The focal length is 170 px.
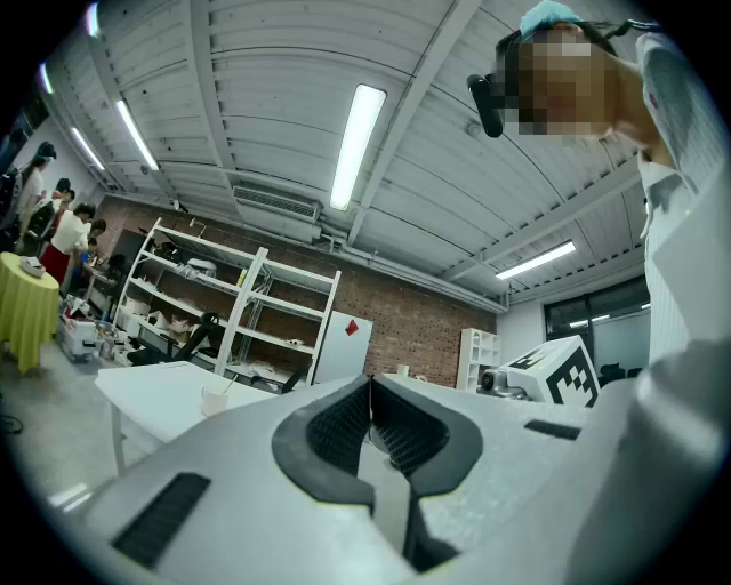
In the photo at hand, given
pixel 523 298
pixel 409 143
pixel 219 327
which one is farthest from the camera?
pixel 523 298

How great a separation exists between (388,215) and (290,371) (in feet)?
8.393

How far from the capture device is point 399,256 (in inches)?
125.23

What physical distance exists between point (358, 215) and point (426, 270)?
196.1cm

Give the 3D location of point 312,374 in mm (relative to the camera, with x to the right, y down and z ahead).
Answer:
(-588, 905, 1705)

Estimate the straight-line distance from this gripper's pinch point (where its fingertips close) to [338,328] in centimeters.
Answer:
194.8

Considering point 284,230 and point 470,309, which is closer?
point 284,230

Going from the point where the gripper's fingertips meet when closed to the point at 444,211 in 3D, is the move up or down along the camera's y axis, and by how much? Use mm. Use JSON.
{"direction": "up", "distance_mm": 1038}

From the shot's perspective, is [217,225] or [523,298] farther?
[523,298]

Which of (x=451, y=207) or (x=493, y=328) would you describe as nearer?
(x=451, y=207)

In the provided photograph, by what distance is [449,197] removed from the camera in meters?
1.744

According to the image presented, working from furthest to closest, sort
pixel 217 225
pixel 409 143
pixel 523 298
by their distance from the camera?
1. pixel 523 298
2. pixel 217 225
3. pixel 409 143

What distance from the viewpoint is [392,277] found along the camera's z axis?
3131 mm

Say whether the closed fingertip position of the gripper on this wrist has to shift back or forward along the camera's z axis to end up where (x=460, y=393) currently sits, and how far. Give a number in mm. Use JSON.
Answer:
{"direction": "back", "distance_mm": 32}

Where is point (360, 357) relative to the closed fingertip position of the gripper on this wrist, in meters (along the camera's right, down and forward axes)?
(-0.089, 0.742, 1.860)

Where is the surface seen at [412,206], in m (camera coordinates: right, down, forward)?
(0.576, -1.059, 2.019)

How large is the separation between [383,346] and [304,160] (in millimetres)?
2814

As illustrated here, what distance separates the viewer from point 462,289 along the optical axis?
2.970 m

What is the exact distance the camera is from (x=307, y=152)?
1549 mm

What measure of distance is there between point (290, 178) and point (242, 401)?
2.413 meters

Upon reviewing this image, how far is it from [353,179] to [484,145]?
4.096ft

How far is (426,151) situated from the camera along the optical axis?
1.333 m

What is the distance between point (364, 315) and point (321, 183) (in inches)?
79.79

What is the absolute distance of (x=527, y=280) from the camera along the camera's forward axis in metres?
2.728

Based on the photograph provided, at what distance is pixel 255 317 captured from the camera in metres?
2.192

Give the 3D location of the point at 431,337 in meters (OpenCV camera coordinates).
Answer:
(1.177, 0.877, 3.016)

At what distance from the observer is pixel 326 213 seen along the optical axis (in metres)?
2.459
